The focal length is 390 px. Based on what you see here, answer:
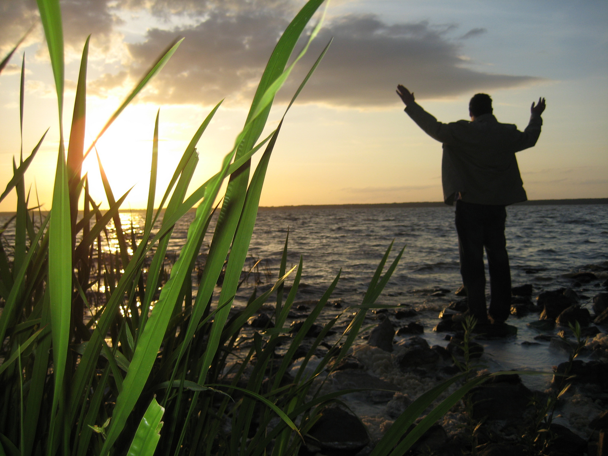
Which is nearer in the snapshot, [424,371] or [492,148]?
[424,371]

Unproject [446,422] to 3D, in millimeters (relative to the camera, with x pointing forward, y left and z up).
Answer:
(2010, -736, -1005)

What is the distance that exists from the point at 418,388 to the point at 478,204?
1902 mm

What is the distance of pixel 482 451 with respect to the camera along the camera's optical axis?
1.56 metres

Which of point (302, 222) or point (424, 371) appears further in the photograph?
point (302, 222)

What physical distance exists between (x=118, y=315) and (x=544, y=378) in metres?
2.77

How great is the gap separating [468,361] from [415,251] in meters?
10.7

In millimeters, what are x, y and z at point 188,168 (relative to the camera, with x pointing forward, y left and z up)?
(506, 150, 77)

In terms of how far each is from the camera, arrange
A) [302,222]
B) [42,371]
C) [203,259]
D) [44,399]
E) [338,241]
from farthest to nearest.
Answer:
[302,222], [338,241], [203,259], [44,399], [42,371]

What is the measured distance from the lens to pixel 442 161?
380 centimetres

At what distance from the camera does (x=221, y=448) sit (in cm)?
106

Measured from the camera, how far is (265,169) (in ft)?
1.51

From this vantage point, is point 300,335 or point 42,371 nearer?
point 42,371

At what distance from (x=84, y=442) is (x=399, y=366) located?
9.39 ft

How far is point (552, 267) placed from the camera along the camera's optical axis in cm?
870

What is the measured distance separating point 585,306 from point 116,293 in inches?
244

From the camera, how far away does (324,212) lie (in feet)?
251

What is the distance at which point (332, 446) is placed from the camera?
1771 mm

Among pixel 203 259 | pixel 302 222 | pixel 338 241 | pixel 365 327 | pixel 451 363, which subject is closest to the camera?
pixel 451 363

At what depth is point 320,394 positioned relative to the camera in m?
2.40

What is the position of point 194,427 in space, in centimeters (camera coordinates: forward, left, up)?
(95, 27, -49)

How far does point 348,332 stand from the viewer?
0.99m

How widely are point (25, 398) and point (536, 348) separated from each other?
3735mm
